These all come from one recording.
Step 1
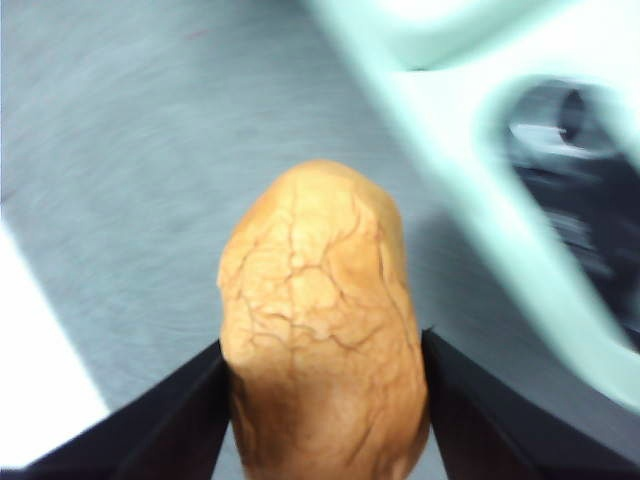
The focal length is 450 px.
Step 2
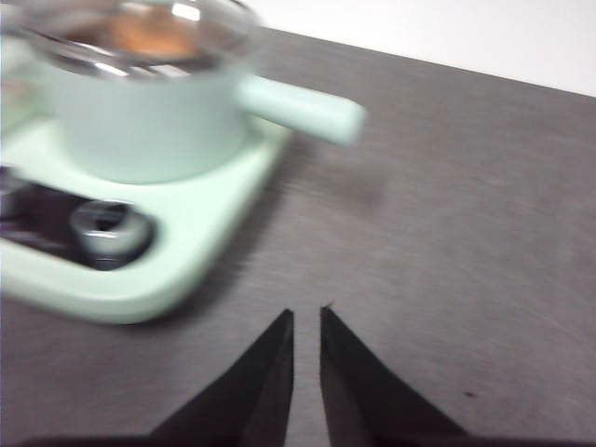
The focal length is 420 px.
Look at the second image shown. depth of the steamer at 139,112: 259 mm
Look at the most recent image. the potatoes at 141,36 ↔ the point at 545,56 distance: 579 mm
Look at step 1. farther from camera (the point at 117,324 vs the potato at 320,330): the point at 117,324
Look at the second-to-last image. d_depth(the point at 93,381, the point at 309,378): 148 mm
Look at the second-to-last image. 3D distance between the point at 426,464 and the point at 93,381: 183 mm
